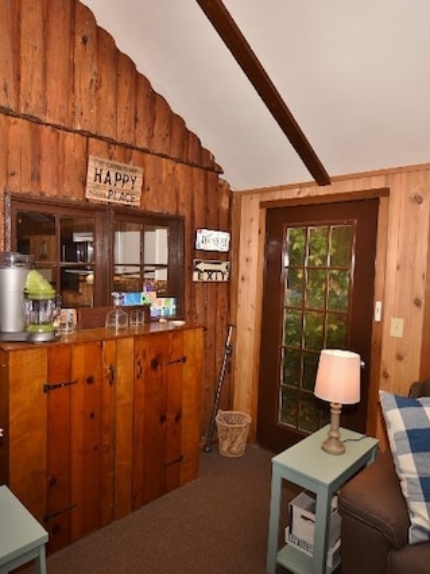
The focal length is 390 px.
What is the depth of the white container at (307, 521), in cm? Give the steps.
Edge pixels: (309, 492), (309, 552)
Actual size: about 29.7 cm
Apparent size = 552 - 492 = 60 px
Depth = focal length * actual size / apparent size = 390 * 29.7 / 60 = 193.1 cm
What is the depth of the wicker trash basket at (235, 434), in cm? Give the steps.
Edge pixels: (233, 410), (233, 457)
Actual size: about 37.8 cm
Apparent size = 457 - 410 = 47 px
Depth = focal length * actual size / apparent size = 390 * 37.8 / 47 = 313.7 cm
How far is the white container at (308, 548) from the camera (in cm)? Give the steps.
Edge pixels: (284, 542), (340, 554)
Actual size: about 27.9 cm
Apparent size = sqrt((340 - 284)^2 + (554 - 542)^2) = 57 px
Depth = focal length * actual size / apparent size = 390 * 27.9 / 57 = 190.9 cm
